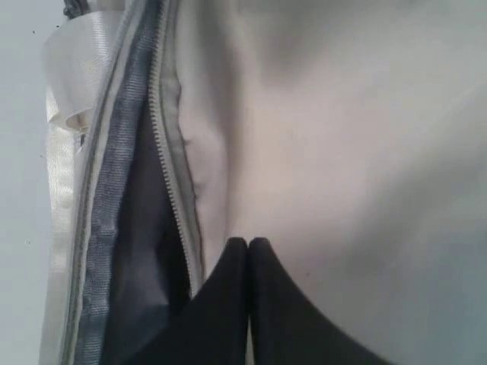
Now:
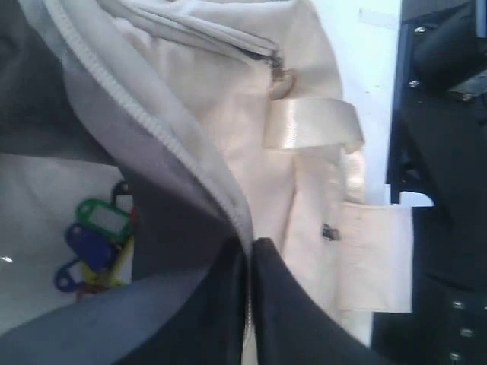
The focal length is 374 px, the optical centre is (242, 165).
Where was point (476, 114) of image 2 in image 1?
out of view
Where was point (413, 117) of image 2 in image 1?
out of view
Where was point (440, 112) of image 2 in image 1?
out of view
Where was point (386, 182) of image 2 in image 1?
out of view
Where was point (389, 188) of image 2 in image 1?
out of view
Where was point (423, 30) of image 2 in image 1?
out of view
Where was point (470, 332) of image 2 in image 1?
out of view
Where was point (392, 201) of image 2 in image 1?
out of view
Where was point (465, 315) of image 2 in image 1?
out of view
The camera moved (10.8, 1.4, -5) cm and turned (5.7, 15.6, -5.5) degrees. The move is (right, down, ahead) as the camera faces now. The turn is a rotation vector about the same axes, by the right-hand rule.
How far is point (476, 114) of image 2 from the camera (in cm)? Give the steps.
Match in image 1: out of view, so can't triangulate
Depth ≈ 47.2 cm
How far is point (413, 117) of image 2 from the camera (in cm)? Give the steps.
Match in image 1: out of view, so can't triangulate
Depth ≈ 45.3 cm
